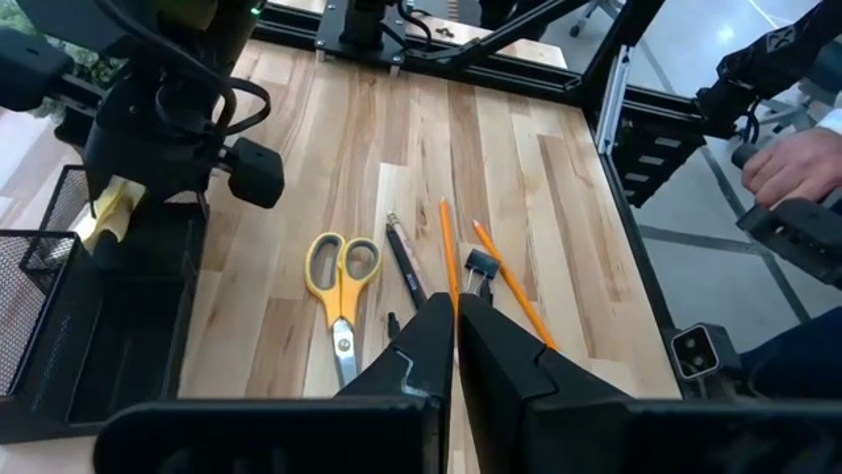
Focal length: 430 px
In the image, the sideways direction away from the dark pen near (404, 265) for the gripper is right.
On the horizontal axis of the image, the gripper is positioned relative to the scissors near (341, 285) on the right.
